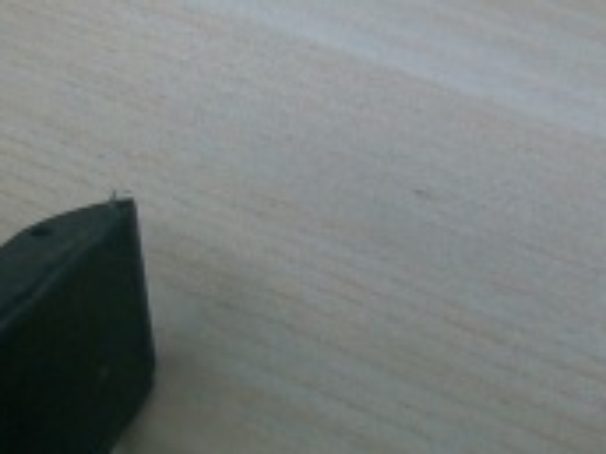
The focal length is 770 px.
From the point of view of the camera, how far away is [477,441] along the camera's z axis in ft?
0.306

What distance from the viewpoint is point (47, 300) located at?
69mm

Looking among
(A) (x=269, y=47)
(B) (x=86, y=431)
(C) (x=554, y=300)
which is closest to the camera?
(B) (x=86, y=431)

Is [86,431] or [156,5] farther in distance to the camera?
[156,5]

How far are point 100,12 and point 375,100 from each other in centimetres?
4.9

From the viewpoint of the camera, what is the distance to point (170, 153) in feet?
0.384

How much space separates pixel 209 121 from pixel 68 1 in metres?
0.035

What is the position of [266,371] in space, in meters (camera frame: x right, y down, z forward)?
(-0.004, 0.018, 0.102)

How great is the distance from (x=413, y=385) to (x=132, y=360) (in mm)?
34

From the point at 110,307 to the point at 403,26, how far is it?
0.067m

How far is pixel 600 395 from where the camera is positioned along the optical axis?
0.093 meters

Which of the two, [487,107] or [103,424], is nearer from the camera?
[103,424]

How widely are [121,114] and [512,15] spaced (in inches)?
2.47

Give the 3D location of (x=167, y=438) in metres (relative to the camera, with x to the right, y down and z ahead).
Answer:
(-0.016, 0.026, 0.100)

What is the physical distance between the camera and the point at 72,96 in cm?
12.4

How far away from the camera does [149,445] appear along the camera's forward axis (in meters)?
0.101

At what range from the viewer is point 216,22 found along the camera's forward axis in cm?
12.6

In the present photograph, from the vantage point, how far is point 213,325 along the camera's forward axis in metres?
0.105

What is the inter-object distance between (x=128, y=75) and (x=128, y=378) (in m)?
0.056

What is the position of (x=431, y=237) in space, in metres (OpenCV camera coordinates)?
(0.018, 0.001, 0.105)

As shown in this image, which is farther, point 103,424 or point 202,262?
point 202,262

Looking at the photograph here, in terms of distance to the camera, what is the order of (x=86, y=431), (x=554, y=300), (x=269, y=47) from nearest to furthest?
(x=86, y=431) → (x=554, y=300) → (x=269, y=47)

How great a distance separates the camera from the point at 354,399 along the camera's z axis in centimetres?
9.8
